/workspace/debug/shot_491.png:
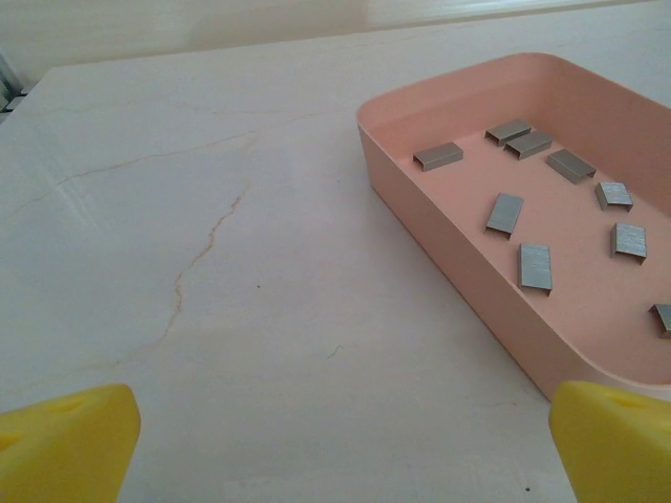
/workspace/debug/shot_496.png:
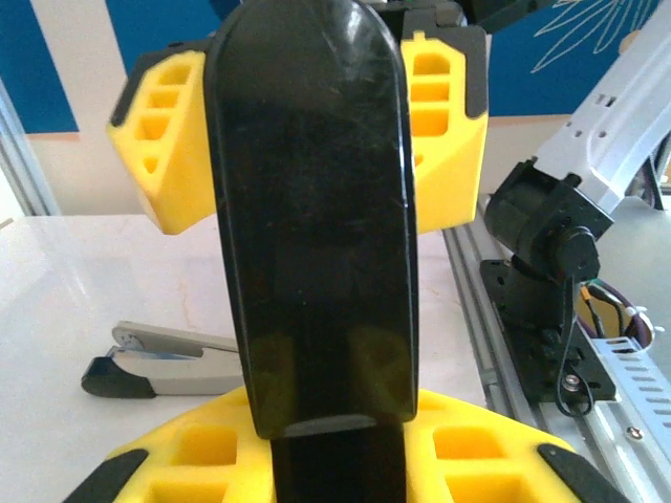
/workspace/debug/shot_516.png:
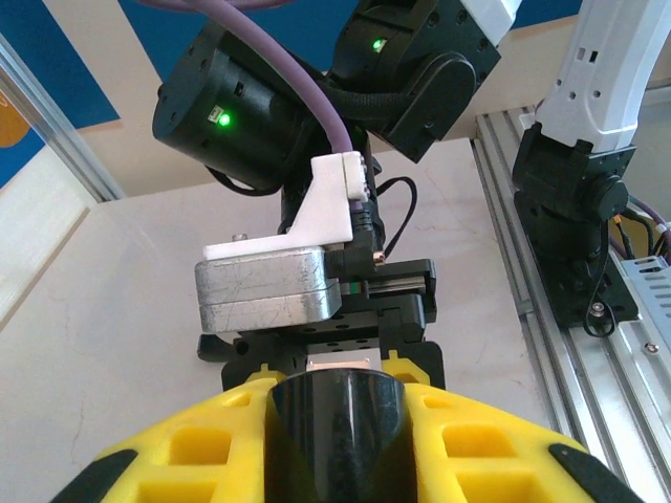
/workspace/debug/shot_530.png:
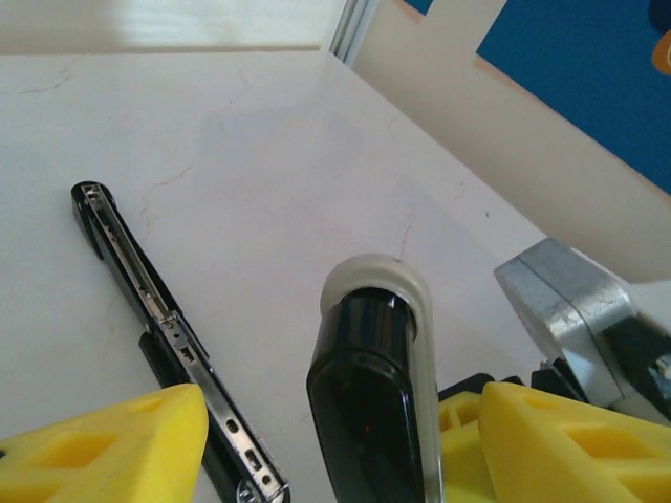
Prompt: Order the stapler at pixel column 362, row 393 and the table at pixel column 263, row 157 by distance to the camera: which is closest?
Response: the stapler

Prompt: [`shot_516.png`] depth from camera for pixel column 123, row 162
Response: roughly 31.6 inches

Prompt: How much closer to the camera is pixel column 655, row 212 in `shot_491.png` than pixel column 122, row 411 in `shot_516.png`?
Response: 9.7 inches

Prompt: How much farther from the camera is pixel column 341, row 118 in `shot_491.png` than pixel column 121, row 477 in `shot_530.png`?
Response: 9.1 inches

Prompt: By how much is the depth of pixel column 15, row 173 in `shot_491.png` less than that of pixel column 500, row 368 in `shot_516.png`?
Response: 3.8 inches

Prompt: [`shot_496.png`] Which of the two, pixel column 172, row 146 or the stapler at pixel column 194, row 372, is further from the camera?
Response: the stapler at pixel column 194, row 372

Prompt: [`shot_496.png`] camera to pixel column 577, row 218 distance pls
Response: roughly 12.4 inches

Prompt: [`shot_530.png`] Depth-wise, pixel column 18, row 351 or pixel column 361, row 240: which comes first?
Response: pixel column 18, row 351

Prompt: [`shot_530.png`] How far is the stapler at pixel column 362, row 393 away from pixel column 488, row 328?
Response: roughly 14.4 inches

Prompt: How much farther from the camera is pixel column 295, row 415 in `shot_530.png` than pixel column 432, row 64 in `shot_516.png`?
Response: 3.8 inches

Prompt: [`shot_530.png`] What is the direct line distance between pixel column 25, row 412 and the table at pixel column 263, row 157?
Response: roughly 13.0 inches

